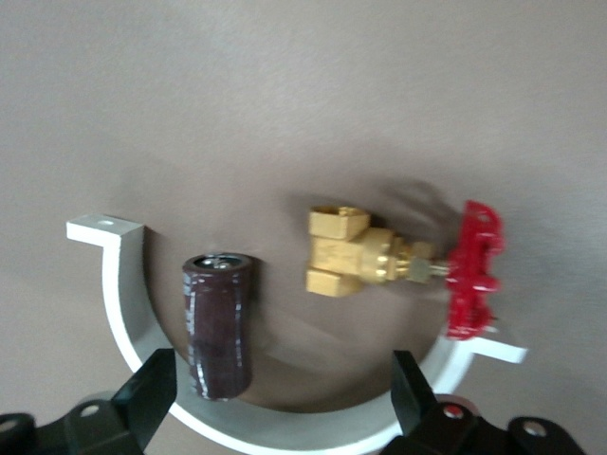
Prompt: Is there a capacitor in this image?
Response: yes

